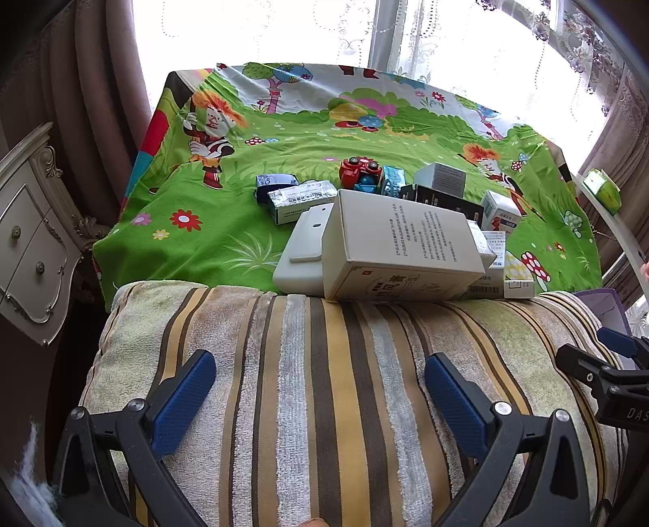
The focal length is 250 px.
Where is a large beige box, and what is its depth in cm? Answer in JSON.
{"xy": [386, 247], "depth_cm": 12.6}
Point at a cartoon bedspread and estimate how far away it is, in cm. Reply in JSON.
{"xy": [224, 125], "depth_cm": 35.0}
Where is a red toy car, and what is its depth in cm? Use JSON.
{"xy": [355, 169], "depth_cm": 29.2}
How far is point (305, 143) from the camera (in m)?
0.396
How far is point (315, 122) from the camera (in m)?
0.452
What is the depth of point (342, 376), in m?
0.102
